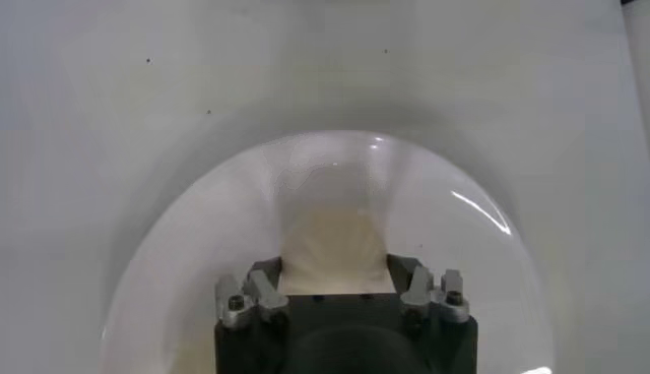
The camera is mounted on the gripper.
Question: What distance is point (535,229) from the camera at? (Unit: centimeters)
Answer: 28.1

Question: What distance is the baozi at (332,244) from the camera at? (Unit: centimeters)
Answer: 23.8

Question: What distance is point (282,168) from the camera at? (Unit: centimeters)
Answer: 23.7

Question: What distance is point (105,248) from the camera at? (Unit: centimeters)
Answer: 23.3

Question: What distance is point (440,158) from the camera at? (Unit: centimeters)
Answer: 24.8

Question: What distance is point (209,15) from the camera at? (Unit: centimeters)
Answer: 25.8

